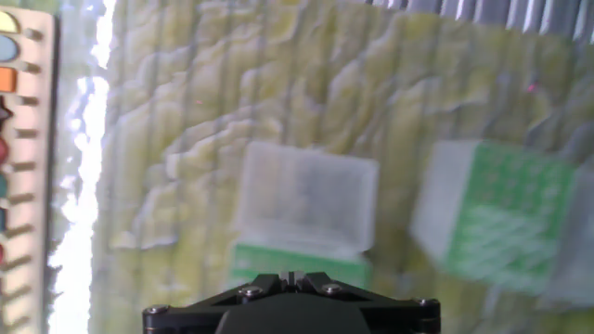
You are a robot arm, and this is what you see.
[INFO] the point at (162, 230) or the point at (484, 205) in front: The point at (484, 205)
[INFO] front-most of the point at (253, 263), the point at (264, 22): The point at (253, 263)
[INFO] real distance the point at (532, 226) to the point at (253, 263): 24.6 centimetres
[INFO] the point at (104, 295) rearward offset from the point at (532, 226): 15.5 centimetres
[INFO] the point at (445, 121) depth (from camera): 49.7 centimetres
